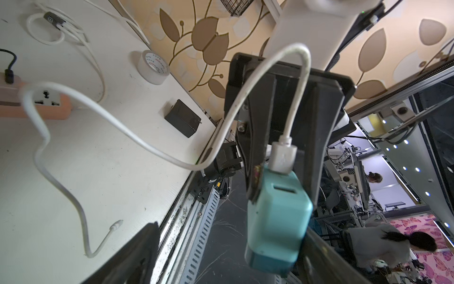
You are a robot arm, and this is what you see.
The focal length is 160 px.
From the look of it, the salmon power strip at column 39, row 104 is 27 centimetres from the camera.
The gripper is lined up with the salmon power strip at column 39, row 104 once it moves 32 centimetres left and 2 centimetres up.
The distance separating the small black box at column 182, row 117 from the fingertips is 45 centimetres.
Relative to my fingers, the teal USB charger at column 277, row 221 is on my right.
